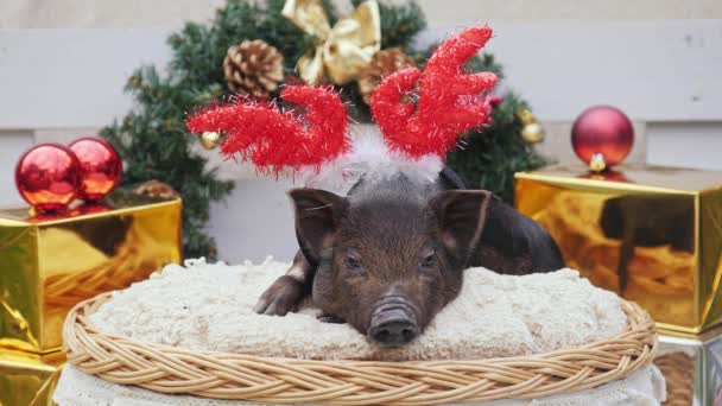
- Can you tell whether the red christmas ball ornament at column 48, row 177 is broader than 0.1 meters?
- no
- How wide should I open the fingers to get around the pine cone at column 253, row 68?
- 0.06 meters
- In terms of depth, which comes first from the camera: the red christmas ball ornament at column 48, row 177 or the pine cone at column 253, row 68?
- the red christmas ball ornament
